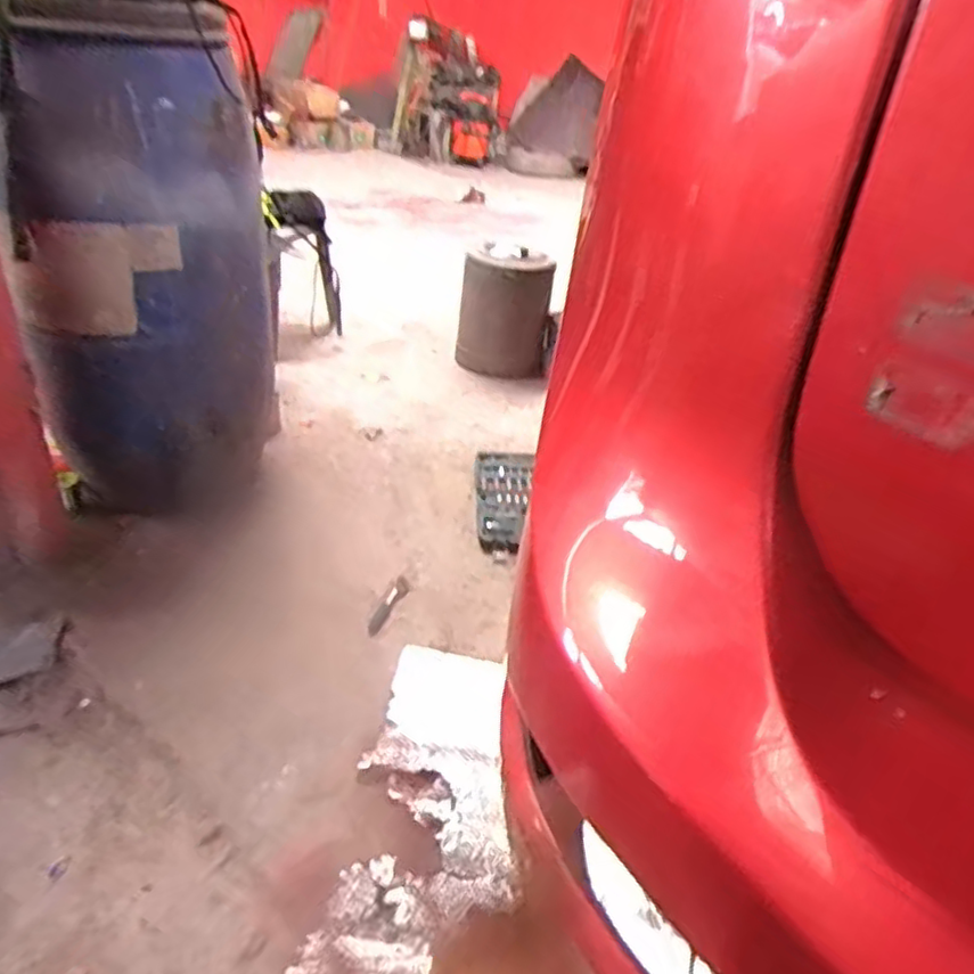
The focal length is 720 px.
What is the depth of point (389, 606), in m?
1.385
